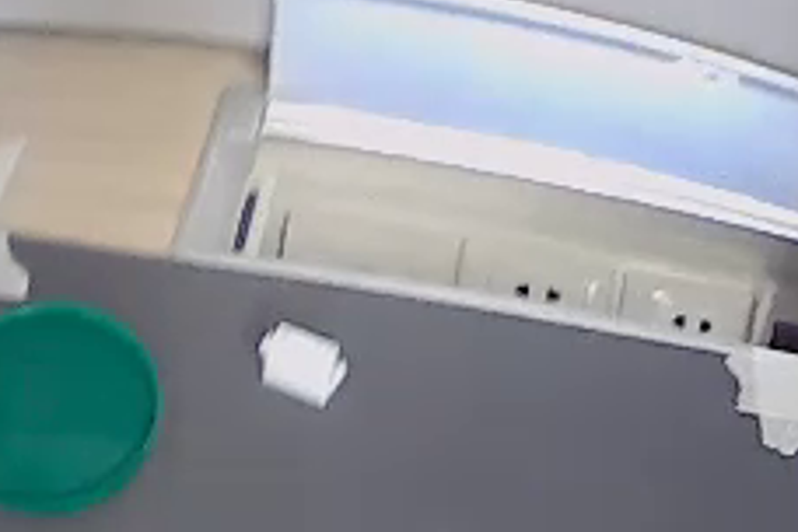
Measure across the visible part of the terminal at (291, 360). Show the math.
Real size ≈ 3.1 cm
Endpoints: (261, 349), (343, 380)
Apparent size = √((343 − 261)² + (380 − 349)²) = 88 px
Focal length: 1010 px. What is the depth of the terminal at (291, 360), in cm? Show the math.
Distance from the camera = focal length × real size / apparent size = 1010 × 3.1 / 88 = 35.6 cm
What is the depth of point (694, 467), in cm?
35.4
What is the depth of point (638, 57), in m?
0.403
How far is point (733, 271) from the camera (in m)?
0.472
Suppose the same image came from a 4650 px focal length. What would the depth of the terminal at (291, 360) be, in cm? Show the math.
Distance from the camera = focal length × real size / apparent size = 4650 × 3.1 / 88 = 163.8 cm
